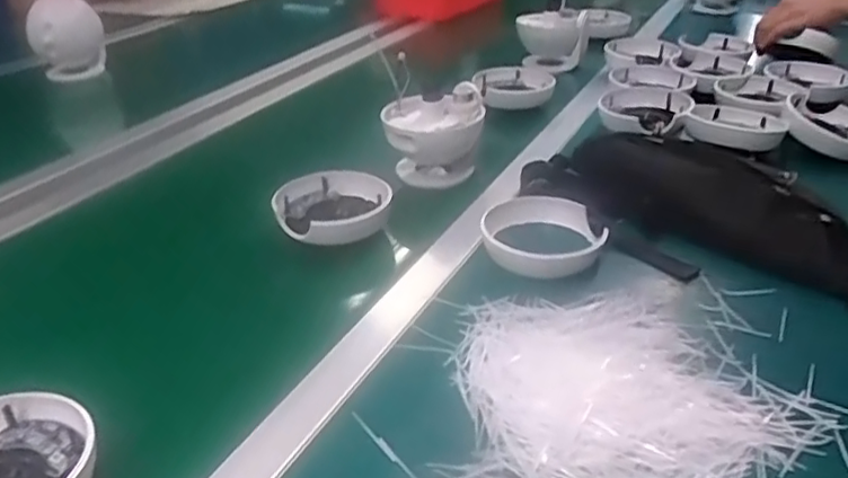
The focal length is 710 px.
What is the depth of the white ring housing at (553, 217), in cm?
69.5
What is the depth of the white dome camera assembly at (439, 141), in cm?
83.9
